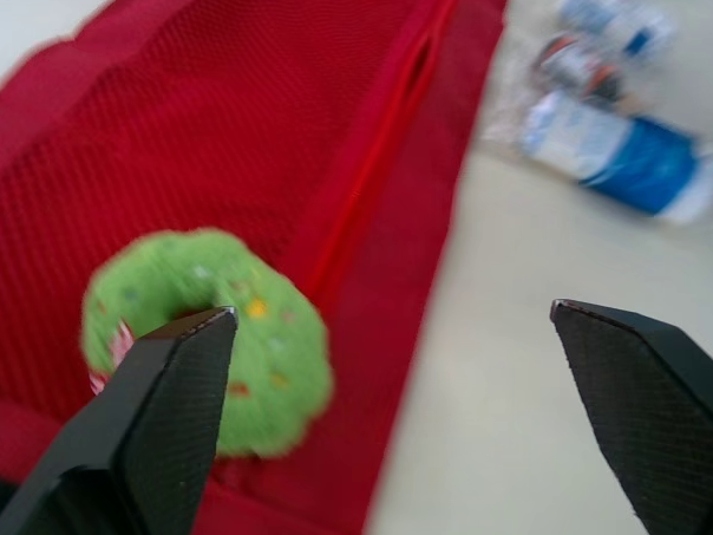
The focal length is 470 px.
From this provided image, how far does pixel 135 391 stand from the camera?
0.064 meters

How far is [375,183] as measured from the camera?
0.190 metres

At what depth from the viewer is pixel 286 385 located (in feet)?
0.404

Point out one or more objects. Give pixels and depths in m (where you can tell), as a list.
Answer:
- packets (619,156): 0.202 m
- green ring (274,346)

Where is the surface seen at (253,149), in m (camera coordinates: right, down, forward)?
(-0.042, -0.048, 0.189)

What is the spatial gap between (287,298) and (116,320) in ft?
0.151

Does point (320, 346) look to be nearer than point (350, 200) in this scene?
Yes

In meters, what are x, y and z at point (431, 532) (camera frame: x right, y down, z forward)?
(0.022, 0.076, 0.132)

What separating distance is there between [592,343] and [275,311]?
0.078 m

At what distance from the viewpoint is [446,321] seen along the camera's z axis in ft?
0.546

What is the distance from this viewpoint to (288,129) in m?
0.197

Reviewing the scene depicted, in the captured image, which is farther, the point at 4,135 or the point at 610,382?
the point at 4,135

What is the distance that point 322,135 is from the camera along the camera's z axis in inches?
7.76

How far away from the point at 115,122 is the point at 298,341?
12.8cm

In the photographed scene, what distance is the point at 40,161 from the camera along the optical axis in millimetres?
173

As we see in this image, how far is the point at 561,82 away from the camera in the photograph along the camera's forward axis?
23.5 centimetres

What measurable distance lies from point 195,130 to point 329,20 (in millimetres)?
98
